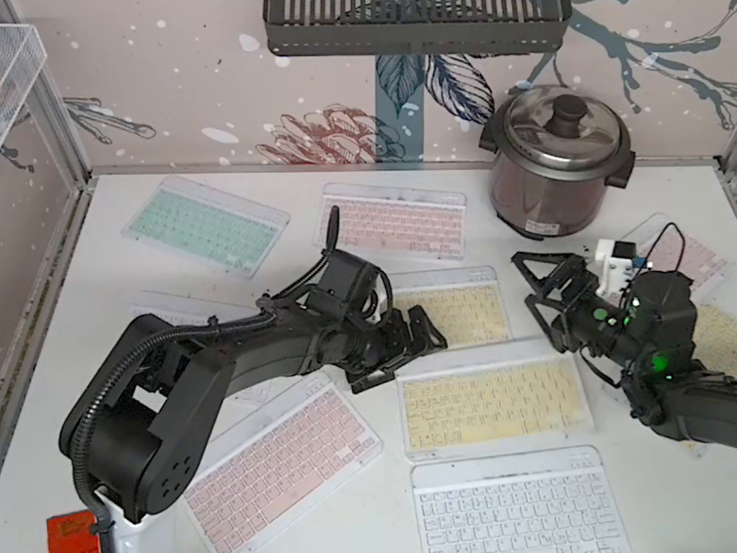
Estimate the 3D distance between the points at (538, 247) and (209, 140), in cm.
60.7
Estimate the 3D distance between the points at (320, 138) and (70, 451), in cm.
80.6
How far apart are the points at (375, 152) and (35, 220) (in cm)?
60.6
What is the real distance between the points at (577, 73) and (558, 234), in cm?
27.8
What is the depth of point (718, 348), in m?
0.99
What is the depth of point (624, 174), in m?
1.02
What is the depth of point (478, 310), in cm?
103.2
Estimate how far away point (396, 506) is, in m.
0.86
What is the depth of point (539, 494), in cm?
86.1
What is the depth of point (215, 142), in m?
1.24
